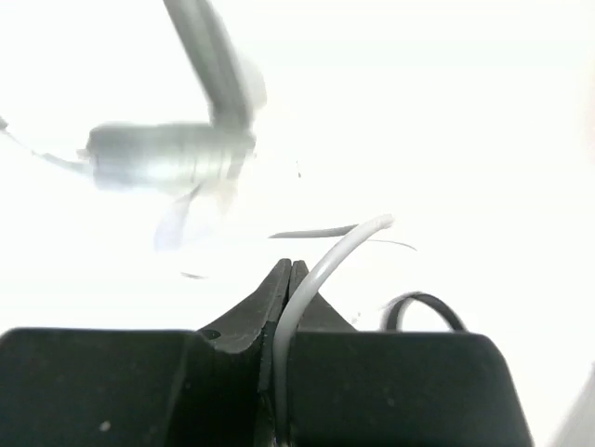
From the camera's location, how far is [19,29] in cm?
41.4

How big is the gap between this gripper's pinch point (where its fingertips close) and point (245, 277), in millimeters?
306

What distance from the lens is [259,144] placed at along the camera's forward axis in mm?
489

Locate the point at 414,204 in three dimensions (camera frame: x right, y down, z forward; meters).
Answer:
(0.166, -0.025, 0.559)

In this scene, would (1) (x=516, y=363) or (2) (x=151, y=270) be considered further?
(1) (x=516, y=363)

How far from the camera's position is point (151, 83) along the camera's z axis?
0.454 metres

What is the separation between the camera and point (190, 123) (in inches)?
18.10

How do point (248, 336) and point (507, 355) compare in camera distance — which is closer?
point (248, 336)

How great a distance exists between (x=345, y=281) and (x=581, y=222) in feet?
1.328

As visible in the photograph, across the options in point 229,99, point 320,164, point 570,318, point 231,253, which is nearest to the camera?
point 231,253

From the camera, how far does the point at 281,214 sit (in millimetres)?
478

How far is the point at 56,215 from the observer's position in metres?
0.387

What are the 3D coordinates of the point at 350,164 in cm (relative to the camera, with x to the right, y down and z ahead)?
(6.4, -8.2, 53.3)

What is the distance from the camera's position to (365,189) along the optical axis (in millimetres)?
534

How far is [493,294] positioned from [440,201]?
0.170m

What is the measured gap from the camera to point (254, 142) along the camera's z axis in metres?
0.488

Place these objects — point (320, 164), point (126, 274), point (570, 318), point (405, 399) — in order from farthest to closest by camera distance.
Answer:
point (570, 318) > point (320, 164) > point (126, 274) > point (405, 399)

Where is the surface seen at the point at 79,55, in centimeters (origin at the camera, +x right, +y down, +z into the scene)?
(-27.0, -19.7, 43.1)

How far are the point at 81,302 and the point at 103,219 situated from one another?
0.297ft

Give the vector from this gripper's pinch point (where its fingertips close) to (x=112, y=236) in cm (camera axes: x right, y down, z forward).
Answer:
(-20.9, -0.2, 25.2)

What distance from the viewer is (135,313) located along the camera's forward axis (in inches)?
15.46

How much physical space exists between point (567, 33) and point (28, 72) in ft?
2.261

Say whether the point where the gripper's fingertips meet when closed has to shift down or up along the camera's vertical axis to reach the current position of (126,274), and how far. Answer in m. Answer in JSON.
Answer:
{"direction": "down", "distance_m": 0.039}

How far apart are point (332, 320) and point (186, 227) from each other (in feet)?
1.232

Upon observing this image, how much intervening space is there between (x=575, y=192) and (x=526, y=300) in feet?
0.616

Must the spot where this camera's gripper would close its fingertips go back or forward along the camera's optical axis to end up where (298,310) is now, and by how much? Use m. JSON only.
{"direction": "back", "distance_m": 0.059}

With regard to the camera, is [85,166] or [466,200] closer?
[85,166]
